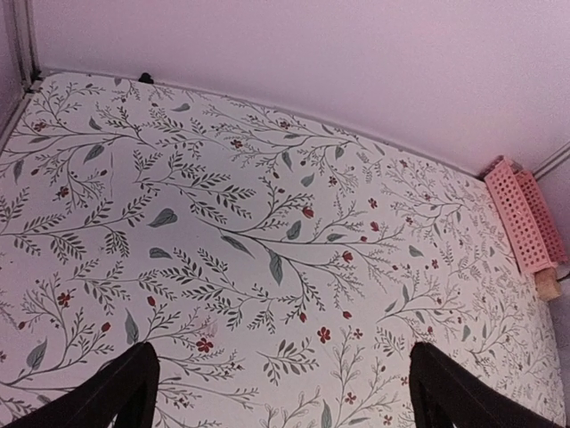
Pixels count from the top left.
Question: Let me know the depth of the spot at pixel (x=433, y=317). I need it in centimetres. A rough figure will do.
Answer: around 38 centimetres

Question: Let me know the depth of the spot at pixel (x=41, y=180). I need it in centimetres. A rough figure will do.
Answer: around 26 centimetres

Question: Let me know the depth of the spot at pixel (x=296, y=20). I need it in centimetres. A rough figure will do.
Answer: around 35 centimetres

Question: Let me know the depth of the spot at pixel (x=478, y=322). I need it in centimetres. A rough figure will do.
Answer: around 41 centimetres

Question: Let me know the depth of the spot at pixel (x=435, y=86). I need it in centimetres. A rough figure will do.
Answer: around 45 centimetres

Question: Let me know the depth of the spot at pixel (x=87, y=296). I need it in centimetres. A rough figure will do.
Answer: around 23 centimetres

